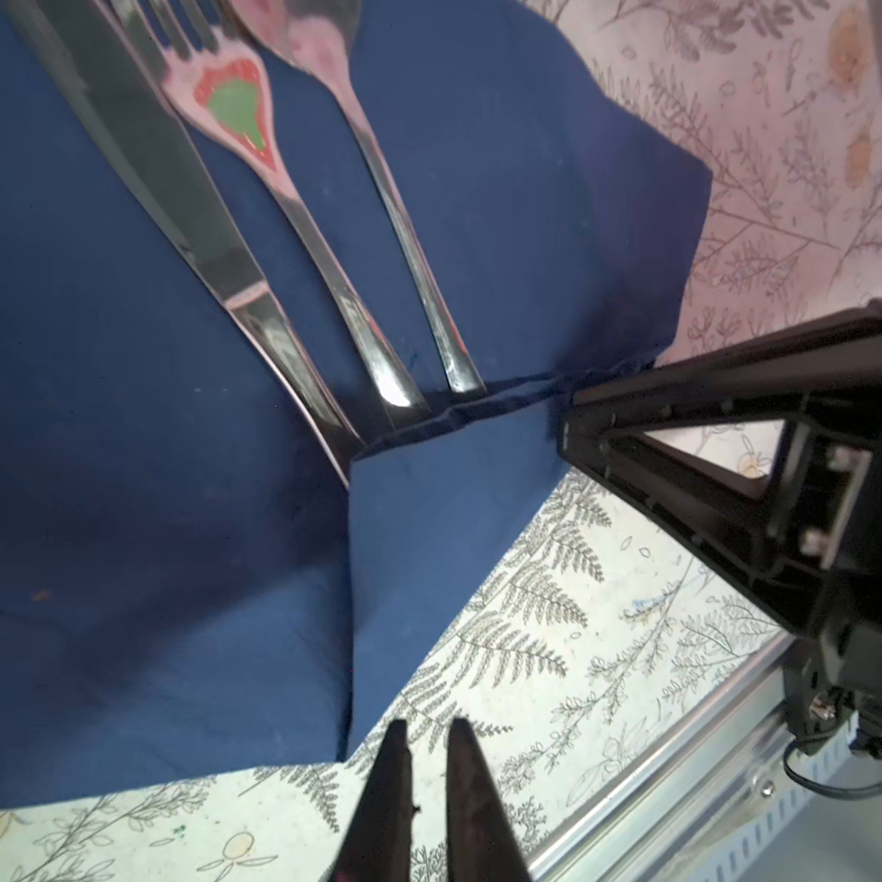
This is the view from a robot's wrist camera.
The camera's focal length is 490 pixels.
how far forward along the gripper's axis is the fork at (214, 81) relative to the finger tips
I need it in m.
Looks like 0.068 metres.
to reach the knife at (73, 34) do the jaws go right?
no
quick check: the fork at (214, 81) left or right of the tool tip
Left, judging by the image.
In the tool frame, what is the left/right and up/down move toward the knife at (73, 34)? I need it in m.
Move the gripper 0.068 metres to the left and 0.114 metres up.
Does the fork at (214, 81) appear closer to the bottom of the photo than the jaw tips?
No.
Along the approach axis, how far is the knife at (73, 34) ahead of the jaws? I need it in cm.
It's 6.0 centimetres.
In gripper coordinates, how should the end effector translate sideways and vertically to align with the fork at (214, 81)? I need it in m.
The sideways and vertical offset from the gripper's axis to the fork at (214, 81) is 0.045 metres to the left and 0.109 metres up.
